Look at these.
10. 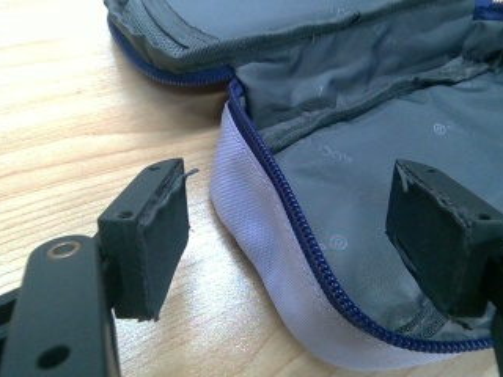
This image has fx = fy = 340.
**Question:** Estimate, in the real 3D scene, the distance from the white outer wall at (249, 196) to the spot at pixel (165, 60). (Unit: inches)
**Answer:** 2.7 inches

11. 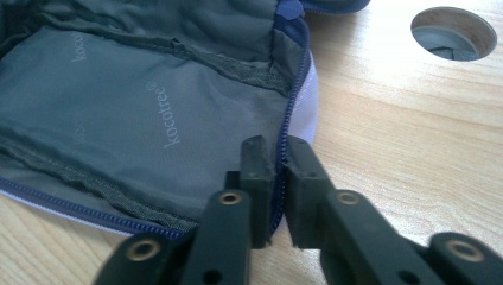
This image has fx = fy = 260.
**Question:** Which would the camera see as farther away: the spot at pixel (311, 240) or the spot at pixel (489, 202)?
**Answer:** the spot at pixel (489, 202)

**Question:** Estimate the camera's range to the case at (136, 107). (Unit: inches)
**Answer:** 5.5 inches

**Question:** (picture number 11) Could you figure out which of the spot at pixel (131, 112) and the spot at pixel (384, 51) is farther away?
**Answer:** the spot at pixel (384, 51)

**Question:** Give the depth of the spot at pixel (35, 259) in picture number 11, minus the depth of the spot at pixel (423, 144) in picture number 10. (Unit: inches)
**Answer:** -1.8 inches

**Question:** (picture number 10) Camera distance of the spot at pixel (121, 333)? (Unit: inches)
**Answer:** 4.5 inches

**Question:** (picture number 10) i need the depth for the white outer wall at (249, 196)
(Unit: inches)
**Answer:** 4.6 inches

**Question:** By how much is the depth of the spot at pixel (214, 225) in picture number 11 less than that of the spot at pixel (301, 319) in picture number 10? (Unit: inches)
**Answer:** 1.6 inches

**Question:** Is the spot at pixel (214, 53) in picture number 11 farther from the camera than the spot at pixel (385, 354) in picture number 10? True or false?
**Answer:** true

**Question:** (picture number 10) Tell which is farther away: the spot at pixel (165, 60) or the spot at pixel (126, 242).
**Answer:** the spot at pixel (165, 60)

